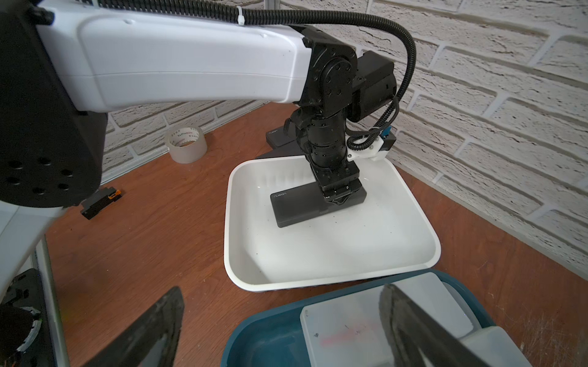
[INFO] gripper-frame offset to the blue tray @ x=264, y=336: 1 in to the left, 10 in down, 4 in forward.
